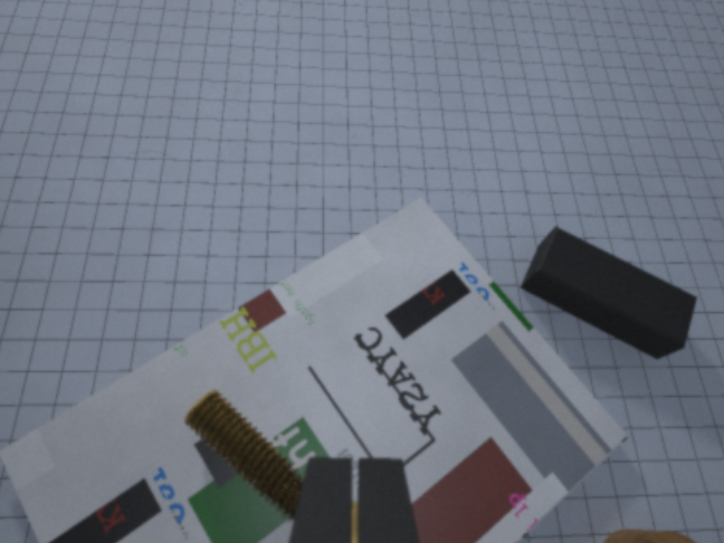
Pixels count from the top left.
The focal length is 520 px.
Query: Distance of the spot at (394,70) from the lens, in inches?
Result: 11.6 in from the camera.
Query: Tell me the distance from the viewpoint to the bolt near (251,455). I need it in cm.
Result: Maybe 17.8 cm.
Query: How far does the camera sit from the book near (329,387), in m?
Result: Close to 0.208 m.
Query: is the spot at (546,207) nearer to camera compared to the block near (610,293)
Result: no
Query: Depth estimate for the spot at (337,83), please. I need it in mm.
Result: Somewhere near 286 mm.
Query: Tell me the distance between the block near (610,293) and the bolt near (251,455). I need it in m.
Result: About 0.160 m apart.
